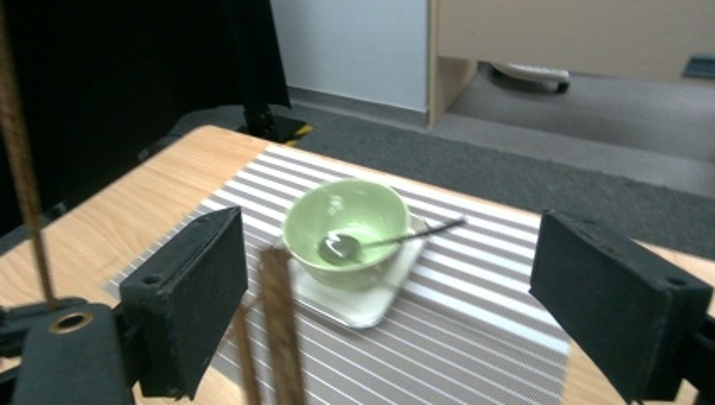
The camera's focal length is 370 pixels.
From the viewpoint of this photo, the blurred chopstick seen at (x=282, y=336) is 14.0 cm away.
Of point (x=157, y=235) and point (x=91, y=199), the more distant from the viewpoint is point (x=91, y=199).
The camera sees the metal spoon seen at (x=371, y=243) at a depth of 35.0 cm.
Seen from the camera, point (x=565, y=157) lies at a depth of 137.9 cm.
